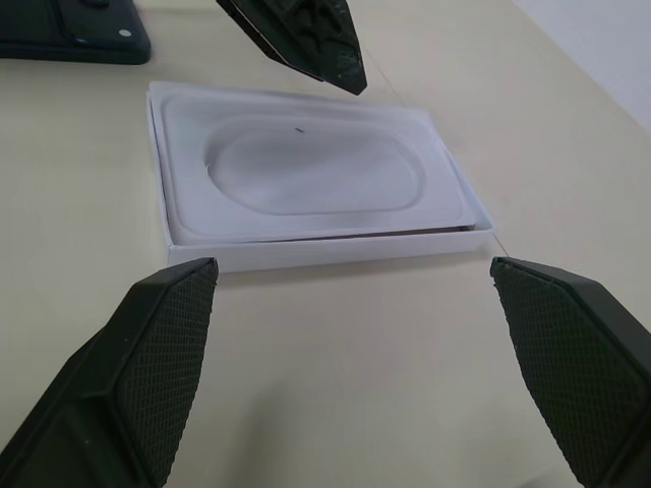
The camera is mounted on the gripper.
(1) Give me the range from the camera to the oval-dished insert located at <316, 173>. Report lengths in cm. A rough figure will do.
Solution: 22 centimeters, roughly.
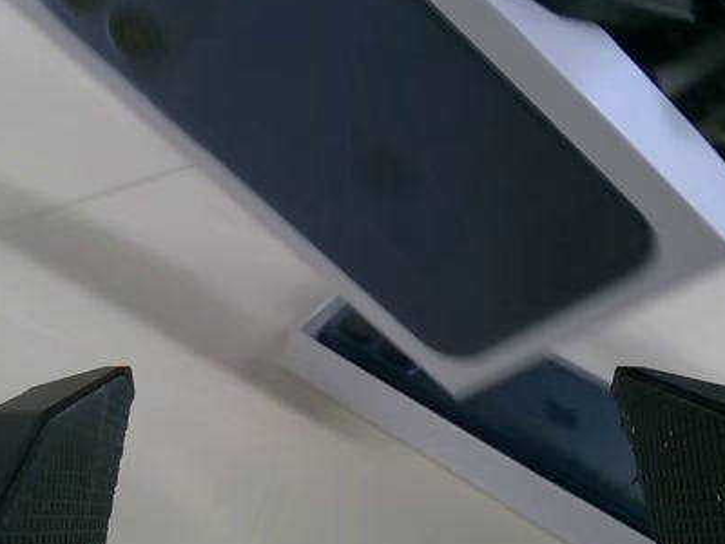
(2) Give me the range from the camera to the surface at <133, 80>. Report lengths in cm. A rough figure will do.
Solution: 19 centimeters, roughly.
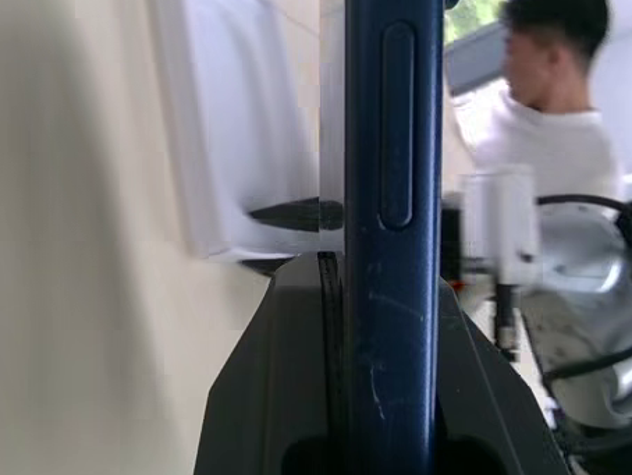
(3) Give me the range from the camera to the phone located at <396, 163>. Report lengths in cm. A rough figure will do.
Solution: 6 centimeters, roughly.
